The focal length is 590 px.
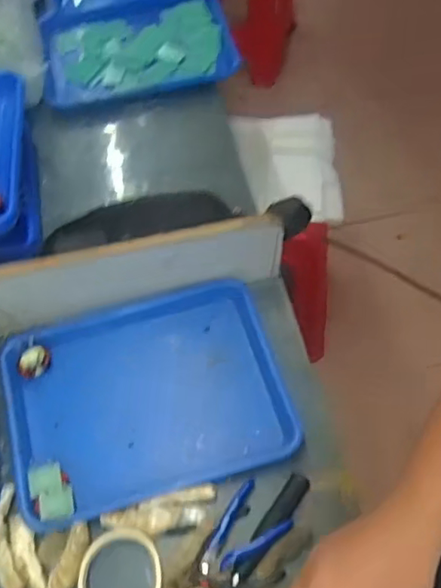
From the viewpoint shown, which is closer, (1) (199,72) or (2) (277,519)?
(2) (277,519)

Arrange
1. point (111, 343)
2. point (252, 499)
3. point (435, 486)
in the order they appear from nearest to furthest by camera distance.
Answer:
point (435, 486)
point (252, 499)
point (111, 343)

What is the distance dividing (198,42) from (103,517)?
0.833 m

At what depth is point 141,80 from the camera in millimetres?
1035

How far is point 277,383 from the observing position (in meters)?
0.735

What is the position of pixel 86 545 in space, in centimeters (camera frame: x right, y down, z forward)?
(-14.8, 27.7, 63.4)

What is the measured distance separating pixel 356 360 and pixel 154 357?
1.189 meters

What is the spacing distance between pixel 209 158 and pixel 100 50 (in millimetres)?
273

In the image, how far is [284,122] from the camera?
51.30 inches

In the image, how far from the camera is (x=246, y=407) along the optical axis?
0.723 meters

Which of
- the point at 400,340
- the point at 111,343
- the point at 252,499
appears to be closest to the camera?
the point at 252,499

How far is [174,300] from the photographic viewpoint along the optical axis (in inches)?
31.05

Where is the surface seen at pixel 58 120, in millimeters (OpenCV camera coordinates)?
(-269, -287, 979)

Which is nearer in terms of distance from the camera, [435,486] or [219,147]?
[435,486]

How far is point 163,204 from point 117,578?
1.479 feet

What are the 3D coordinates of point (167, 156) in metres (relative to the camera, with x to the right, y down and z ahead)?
(-0.091, -0.233, 1.015)

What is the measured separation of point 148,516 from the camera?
0.649m

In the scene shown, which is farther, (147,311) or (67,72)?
(67,72)

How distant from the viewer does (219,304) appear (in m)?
0.786

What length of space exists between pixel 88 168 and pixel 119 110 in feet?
0.381

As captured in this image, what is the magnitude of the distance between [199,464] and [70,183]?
521 millimetres

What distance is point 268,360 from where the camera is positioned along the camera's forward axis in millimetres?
753

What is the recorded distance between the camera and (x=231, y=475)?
0.681 m
